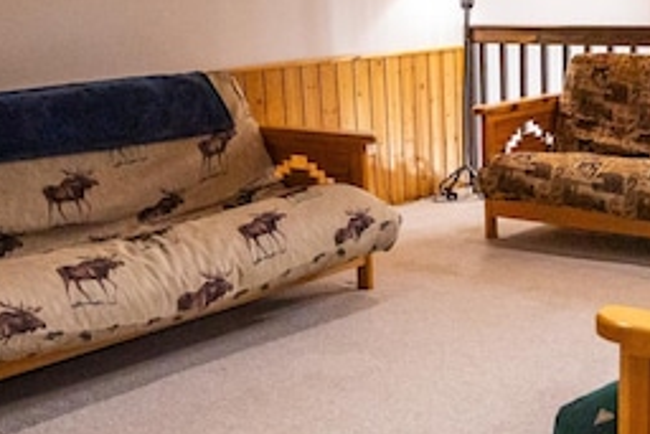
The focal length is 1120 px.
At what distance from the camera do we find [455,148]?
20.0 ft

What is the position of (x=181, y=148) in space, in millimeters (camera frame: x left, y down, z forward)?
(504, -241, 4149)

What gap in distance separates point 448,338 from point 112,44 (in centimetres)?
181

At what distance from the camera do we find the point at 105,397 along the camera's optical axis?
128 inches

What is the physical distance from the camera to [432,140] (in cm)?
592

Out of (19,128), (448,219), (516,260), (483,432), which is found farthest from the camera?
(448,219)

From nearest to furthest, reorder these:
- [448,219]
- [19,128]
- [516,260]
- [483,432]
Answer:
[483,432] < [19,128] < [516,260] < [448,219]

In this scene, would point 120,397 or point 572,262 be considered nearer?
point 120,397

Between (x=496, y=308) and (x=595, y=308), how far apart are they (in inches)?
13.4

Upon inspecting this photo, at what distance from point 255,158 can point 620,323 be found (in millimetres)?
2753

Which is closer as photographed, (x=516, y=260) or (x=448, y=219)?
(x=516, y=260)

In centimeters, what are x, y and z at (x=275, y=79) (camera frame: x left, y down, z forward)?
(21, -59, 503)

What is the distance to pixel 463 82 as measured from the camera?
6.01 meters

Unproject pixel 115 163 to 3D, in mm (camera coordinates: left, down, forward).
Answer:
(701, -176, 3963)

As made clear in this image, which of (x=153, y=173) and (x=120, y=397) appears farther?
(x=153, y=173)

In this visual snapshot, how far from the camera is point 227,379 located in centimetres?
333

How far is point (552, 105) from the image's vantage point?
508cm

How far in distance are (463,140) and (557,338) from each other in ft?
9.18

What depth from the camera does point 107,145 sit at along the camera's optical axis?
397cm

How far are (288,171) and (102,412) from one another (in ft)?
4.84

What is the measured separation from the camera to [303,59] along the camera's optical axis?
5169 mm

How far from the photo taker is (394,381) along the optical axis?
3.20 meters

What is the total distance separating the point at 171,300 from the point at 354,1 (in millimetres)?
2482
